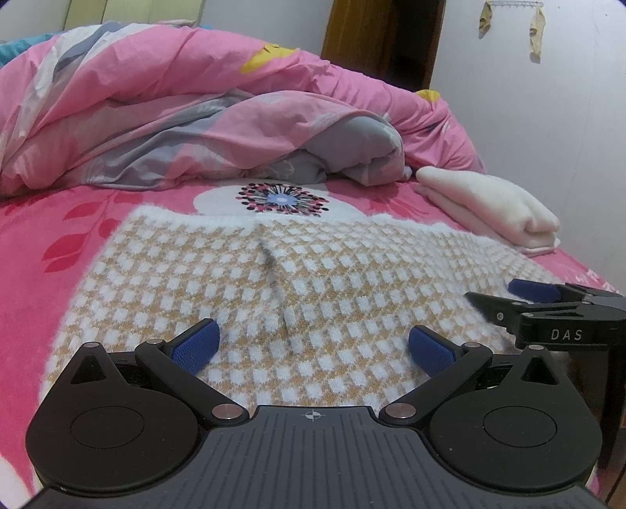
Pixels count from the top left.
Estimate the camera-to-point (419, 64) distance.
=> 1850mm
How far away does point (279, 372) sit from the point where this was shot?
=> 122mm
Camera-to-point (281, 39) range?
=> 1936mm
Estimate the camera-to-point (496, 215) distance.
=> 434mm
